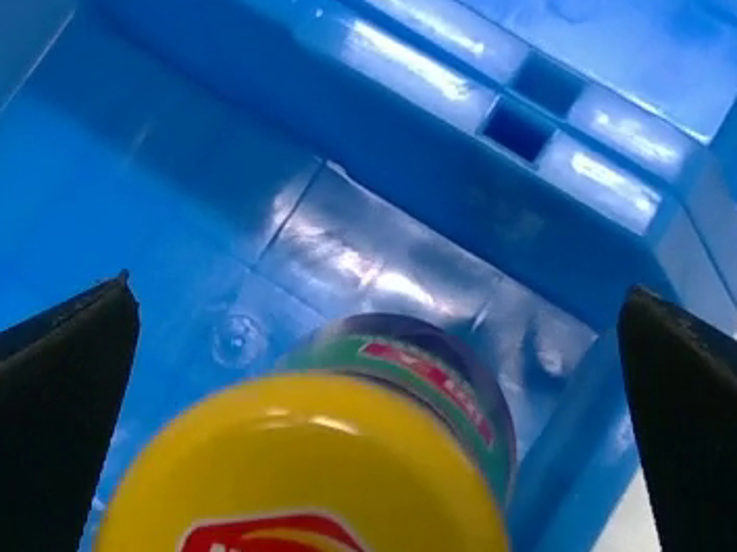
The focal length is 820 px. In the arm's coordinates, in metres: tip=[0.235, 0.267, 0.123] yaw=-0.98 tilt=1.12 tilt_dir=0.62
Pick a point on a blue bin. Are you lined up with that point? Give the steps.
Blue bin: pixel (461, 15)
Spot straight below the gripper: (374, 305)
Error right in the image ~ 0.016 m
Error up in the image ~ 0.054 m
Image right, in the arm's axes = (cos(yaw), sin(yaw)) = (cos(-0.98), sin(-0.98)) = (0.557, -0.830)
Image up, in the arm's axes = (-sin(yaw), cos(yaw)) = (0.830, 0.557)
Move = error right * image right + error up * image up = 0.016 * (0.557, -0.830) + 0.054 * (0.830, 0.557) = (0.054, 0.017) m
Goal = tip + move = (0.235, 0.267) + (0.054, 0.017) = (0.289, 0.284) m
Length of the move = sqrt(0.054**2 + 0.017**2) = 0.057 m
Lined up (within 0.02 m)? 0.057 >= 0.02, so no
